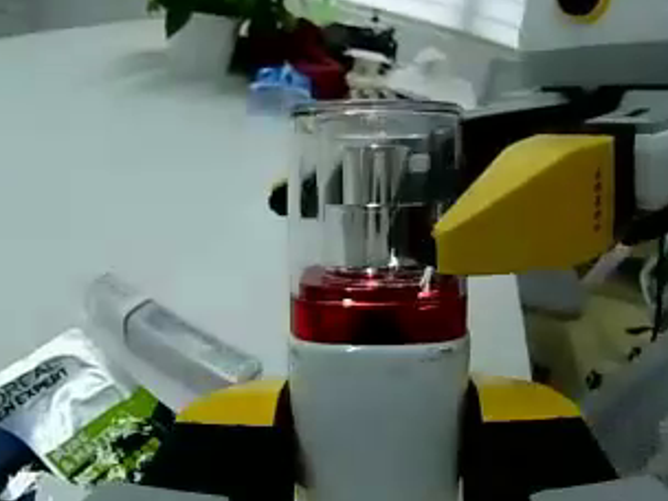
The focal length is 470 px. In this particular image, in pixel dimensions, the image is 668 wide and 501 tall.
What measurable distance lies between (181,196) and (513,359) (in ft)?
1.096

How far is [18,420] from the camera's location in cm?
19.4

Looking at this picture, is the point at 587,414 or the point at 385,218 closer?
the point at 385,218

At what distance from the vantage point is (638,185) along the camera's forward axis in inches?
4.03

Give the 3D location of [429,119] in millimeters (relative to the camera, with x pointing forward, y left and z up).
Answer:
(92, -20, 27)

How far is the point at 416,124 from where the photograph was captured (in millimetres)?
91

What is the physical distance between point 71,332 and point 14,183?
217 mm

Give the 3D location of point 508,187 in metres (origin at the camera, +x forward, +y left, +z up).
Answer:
(0.087, -0.035, 0.012)

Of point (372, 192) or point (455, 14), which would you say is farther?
point (455, 14)

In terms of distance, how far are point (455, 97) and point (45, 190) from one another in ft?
3.702

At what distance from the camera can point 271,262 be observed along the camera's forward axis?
1.258 ft

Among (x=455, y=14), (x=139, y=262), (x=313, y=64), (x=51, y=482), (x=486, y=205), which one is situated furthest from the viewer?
(x=455, y=14)

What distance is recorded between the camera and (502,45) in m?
1.913

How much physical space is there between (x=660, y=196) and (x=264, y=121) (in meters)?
0.637

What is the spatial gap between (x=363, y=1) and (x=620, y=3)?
83.17 inches

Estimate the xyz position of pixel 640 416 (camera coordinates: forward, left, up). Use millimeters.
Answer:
(216, -173, -104)

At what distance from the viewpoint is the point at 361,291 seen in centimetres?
9.4

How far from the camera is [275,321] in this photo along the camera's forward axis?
326 mm

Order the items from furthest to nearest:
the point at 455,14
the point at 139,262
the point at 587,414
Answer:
1. the point at 455,14
2. the point at 139,262
3. the point at 587,414

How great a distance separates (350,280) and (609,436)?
0.773 feet

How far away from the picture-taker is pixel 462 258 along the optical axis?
0.088 metres

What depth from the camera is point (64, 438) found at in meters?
0.197

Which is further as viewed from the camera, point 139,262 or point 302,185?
point 139,262
